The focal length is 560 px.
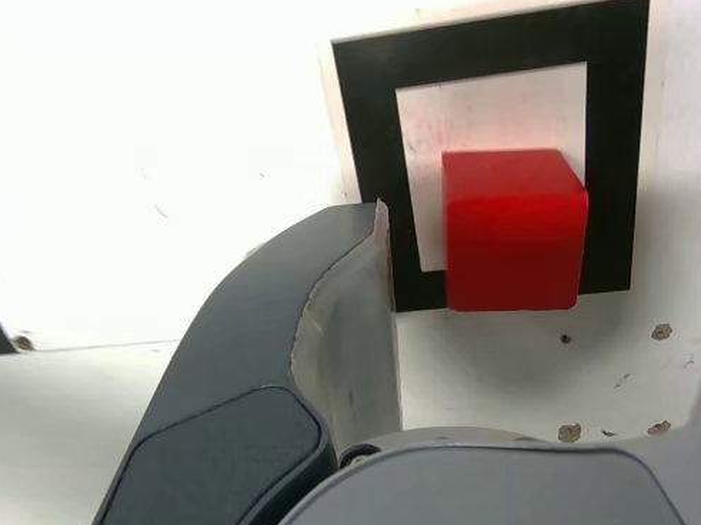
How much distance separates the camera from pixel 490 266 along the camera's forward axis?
0.17 metres

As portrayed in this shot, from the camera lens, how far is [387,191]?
20.2 cm

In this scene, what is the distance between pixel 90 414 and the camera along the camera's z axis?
27.7cm

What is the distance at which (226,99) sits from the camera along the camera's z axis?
191 millimetres

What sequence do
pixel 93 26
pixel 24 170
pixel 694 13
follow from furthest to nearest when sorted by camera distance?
1. pixel 24 170
2. pixel 93 26
3. pixel 694 13

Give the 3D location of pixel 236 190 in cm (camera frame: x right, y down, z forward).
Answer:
(-4.2, -2.7, 20.8)

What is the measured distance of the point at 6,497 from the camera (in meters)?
0.32

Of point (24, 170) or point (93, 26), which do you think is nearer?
point (93, 26)

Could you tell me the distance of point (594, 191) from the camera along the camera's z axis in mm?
193

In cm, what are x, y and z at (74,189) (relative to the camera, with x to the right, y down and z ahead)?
(-10.4, -2.8, 21.5)

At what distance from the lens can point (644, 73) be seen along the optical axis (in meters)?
0.17

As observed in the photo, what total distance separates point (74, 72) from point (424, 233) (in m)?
0.13

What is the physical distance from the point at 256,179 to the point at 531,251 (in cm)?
10.1

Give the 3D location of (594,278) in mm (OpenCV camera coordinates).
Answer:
(95, 6, 211)

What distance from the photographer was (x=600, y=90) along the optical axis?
176 millimetres

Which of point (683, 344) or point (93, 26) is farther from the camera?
point (683, 344)

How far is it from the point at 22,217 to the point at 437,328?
6.72 inches

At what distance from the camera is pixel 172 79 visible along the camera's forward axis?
0.623ft

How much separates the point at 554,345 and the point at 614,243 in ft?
0.17

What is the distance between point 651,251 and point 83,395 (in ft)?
0.85

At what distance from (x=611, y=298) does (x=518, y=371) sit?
50mm

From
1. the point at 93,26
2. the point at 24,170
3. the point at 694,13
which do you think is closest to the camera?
the point at 694,13
